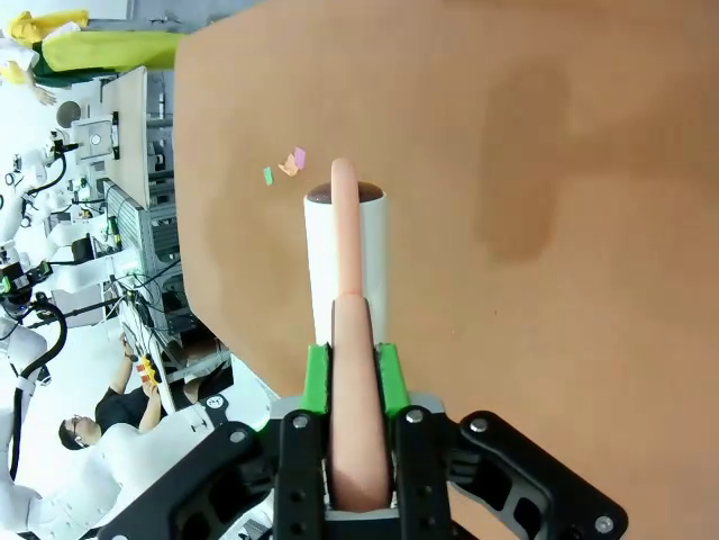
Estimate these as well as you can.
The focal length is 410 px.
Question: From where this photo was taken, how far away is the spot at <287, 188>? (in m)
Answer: It's about 0.491 m away.

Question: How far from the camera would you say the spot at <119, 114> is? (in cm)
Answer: Its depth is about 173.3 cm.

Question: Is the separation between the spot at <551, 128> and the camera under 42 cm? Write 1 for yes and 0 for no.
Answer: 1

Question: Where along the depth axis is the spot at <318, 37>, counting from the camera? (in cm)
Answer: Approximately 39.3 cm.

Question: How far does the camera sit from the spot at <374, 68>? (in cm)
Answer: Roughly 34.7 cm.

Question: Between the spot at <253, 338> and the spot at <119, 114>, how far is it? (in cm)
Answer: Just about 178.8 cm.

